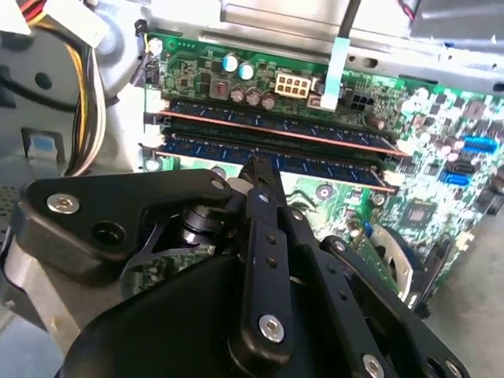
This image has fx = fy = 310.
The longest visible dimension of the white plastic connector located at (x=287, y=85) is 1.9 centimeters.
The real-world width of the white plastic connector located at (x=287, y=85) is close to 1.1 centimeters.
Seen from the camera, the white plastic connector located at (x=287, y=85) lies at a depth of 17.2 centimeters.
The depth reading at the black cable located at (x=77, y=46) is 17.2 centimeters.
